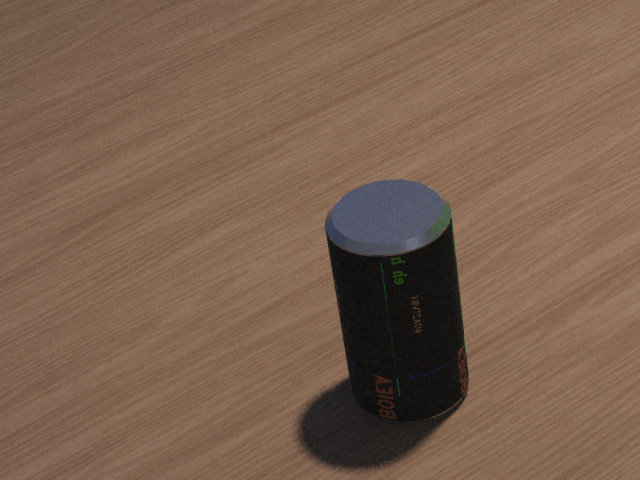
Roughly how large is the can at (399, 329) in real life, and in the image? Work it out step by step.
True span ~ 13.3 cm
Edges: (384, 180), (409, 422)
Span in the image = sqrt((409 - 384)**2 + (422 - 180)**2) = 243 px
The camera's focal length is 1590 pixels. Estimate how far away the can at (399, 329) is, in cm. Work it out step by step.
Depth = focal length * true span / span in the image = 1590 * 13.3 / 243 = 87.0 cm
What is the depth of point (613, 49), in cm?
117.0
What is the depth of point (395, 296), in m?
0.816
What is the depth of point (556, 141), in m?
1.080
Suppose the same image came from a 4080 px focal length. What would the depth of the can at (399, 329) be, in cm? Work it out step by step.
Depth = focal length * true span / span in the image = 4080 * 13.3 / 243 = 223.3 cm
